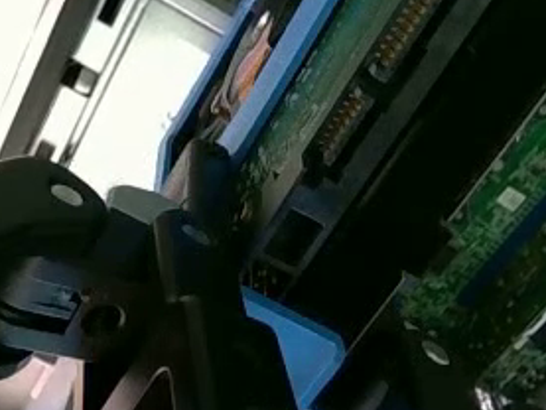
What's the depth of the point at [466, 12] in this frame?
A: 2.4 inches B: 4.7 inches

B

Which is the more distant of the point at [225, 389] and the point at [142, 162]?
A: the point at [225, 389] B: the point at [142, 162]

B

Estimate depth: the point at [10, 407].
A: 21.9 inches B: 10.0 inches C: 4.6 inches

A

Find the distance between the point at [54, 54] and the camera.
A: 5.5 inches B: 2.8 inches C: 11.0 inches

C

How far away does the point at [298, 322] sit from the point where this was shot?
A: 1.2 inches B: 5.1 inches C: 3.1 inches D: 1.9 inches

B

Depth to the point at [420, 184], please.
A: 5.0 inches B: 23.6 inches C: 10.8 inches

A

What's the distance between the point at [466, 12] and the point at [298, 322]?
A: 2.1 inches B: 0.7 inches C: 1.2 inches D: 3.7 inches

A

